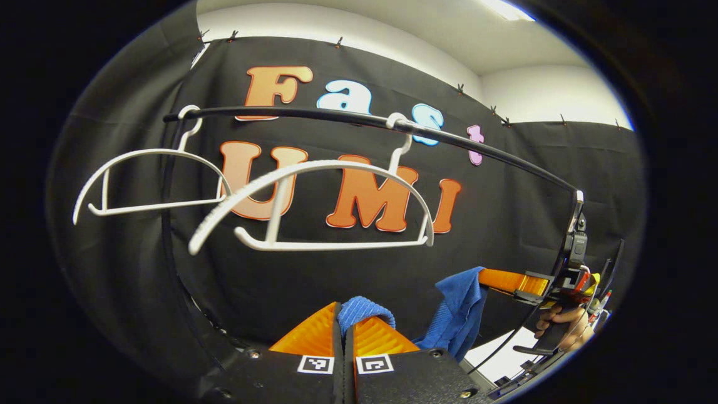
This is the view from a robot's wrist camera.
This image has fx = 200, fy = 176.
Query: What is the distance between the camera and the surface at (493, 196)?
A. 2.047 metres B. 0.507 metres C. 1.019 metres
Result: C
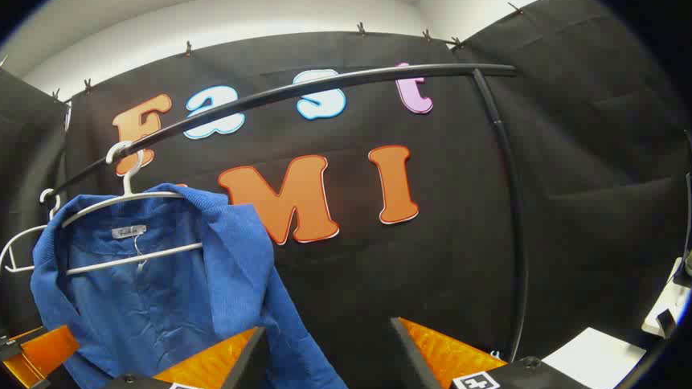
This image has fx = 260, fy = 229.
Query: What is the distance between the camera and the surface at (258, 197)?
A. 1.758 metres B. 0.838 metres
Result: B
